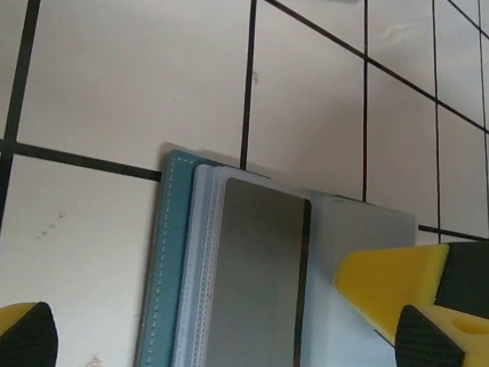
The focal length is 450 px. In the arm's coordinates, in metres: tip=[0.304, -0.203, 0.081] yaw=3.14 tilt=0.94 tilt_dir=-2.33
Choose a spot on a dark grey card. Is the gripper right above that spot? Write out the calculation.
Dark grey card: pixel (253, 345)
Going straight down, the gripper lands at: (72, 292)
Offset right in the image ≈ 0.072 m
Offset up in the image ≈ -0.025 m
Image right, in the arm's axes = (cos(yaw), sin(yaw)) = (cos(3.14), sin(3.14)) = (-1.000, 0.002)
Image up, in the arm's axes = (-sin(yaw), cos(yaw)) = (-0.002, -1.000)
Move = offset right · image right + offset up · image up = 0.072 · (-1.000, 0.002) + (-0.025) · (-0.002, -1.000) = (-0.072, 0.025) m
New position = tip + move = (0.304, -0.203) + (-0.072, 0.025) = (0.232, -0.178) m
Distance to move = √((-0.072)² + 0.025²) = 0.076 m
Lined up (within 0.02 m)? 0.076 ≥ 0.02, so no
